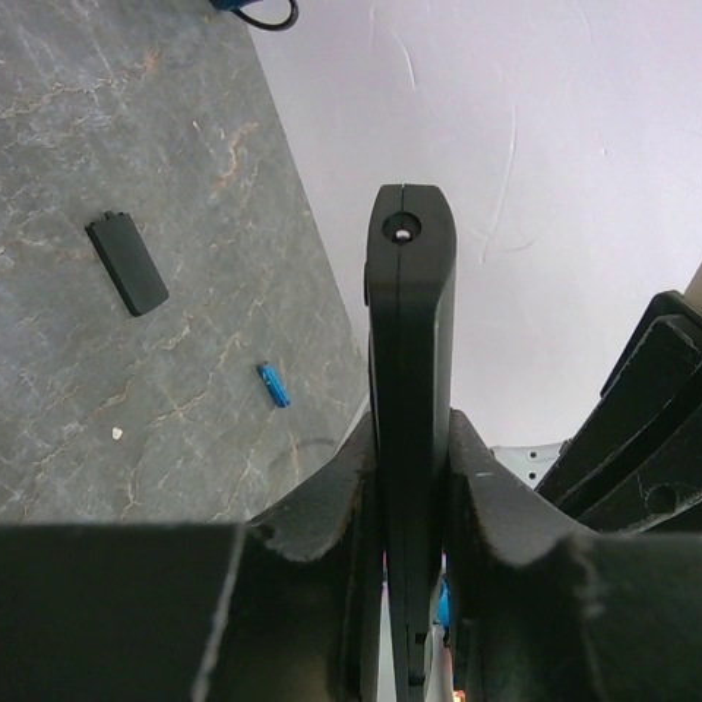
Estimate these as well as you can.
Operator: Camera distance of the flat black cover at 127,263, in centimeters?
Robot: 33.2 cm
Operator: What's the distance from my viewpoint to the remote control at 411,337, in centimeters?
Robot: 8.2 cm
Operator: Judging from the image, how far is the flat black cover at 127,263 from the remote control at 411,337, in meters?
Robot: 0.307 m
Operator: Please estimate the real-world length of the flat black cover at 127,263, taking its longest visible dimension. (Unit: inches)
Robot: 2.3 in
